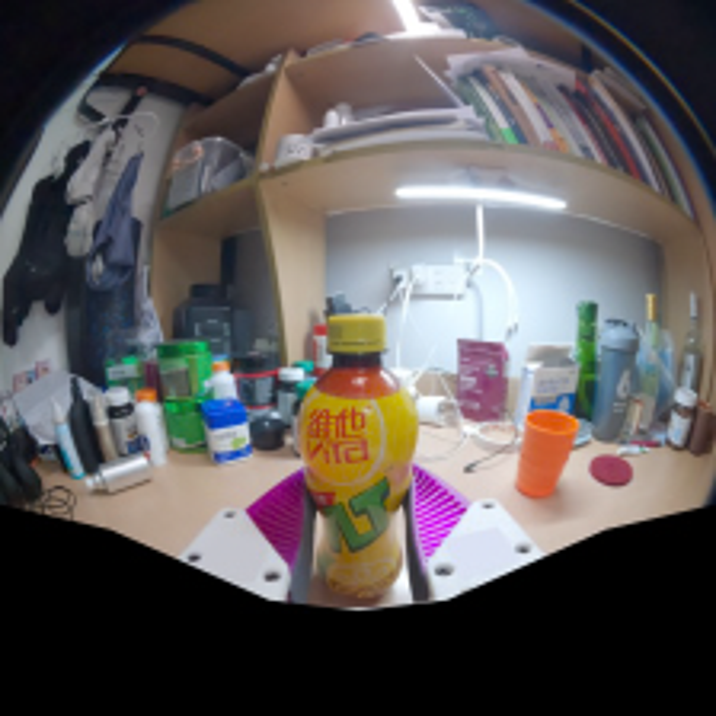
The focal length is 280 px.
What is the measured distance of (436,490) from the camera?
0.356 feet

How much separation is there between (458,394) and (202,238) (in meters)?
0.804

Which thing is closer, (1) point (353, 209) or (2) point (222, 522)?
(2) point (222, 522)

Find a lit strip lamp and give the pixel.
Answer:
(481, 196)

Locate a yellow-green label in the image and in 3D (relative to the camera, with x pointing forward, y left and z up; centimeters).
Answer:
(359,449), at (9.3, 0.0, -3.2)

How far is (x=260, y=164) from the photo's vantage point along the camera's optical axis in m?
0.390

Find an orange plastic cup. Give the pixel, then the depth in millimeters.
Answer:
(548, 452), 242 millimeters

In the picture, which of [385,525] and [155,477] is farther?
[155,477]

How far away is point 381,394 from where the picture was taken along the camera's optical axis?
0.099 m

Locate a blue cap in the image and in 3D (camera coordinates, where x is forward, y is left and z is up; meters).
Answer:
[225, 417], at (0.339, 0.181, -0.082)

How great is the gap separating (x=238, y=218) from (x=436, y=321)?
0.576 m

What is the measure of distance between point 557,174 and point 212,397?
65.1cm

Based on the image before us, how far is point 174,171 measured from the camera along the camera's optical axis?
17.25 inches

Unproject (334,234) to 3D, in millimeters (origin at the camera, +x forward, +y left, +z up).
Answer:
(746, 74, 348)

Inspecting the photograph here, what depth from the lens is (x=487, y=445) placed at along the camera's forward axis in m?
0.407

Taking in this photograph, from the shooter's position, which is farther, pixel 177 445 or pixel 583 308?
pixel 583 308

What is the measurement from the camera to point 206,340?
0.540m

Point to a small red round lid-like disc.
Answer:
[608, 471]

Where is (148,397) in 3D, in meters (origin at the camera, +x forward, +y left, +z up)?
(0.321, 0.312, -0.061)

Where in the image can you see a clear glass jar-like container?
[445, 410]

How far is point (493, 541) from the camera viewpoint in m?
0.066

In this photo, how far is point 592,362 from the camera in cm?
40.4

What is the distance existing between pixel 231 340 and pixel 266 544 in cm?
58.7
